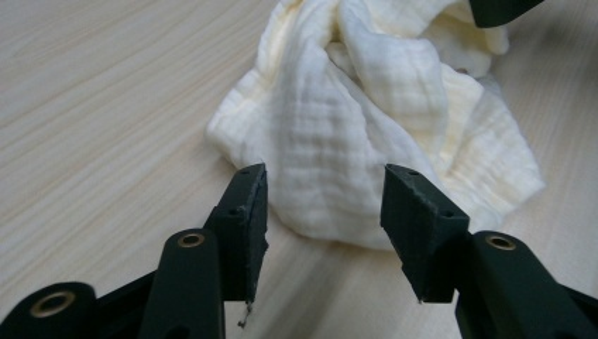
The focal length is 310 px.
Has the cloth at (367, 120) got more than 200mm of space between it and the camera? No.
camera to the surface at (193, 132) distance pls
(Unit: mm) 160mm.
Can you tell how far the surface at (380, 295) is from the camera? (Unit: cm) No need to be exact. 12cm.
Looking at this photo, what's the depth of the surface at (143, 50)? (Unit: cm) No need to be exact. 19cm.
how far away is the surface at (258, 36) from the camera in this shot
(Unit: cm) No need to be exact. 20cm.
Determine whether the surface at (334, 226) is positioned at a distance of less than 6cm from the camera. No.
